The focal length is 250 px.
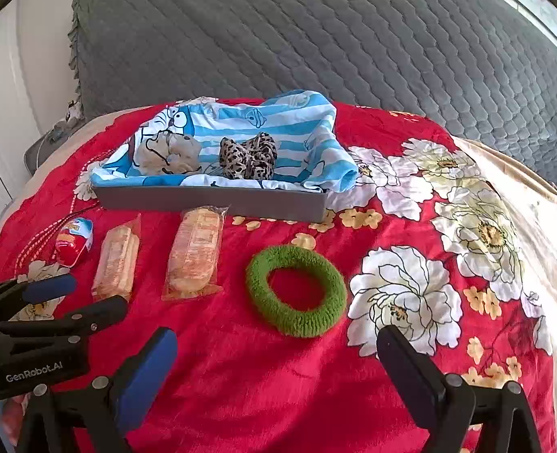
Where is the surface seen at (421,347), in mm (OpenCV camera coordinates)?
(102, 83, 139)

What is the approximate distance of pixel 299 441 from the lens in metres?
0.108

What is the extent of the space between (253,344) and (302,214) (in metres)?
0.133

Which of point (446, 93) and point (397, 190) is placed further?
point (446, 93)

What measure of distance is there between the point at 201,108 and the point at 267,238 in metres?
0.305

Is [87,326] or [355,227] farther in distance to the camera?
[355,227]

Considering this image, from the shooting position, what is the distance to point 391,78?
501 mm

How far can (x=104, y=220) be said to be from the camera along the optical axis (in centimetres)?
26.5

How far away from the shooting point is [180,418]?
11.6 cm

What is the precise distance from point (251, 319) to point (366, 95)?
1.959 ft

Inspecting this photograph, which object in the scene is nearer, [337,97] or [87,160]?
[87,160]

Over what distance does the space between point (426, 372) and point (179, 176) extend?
10.26 inches

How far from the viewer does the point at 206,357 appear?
0.153 m

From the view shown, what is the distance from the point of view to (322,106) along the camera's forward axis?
348 mm

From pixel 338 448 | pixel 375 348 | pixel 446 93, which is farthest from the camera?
pixel 446 93

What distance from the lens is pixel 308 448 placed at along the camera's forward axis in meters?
0.103

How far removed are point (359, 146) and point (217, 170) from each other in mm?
211

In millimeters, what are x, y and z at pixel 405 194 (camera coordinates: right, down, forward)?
(148, -41, 262)

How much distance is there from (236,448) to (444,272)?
21.7 centimetres

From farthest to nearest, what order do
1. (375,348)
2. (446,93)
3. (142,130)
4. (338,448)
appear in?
(446,93)
(142,130)
(375,348)
(338,448)

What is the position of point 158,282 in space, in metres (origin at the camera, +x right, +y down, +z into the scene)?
(-0.106, 0.047, 0.197)

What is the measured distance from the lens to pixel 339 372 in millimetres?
143

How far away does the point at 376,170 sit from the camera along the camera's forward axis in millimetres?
303
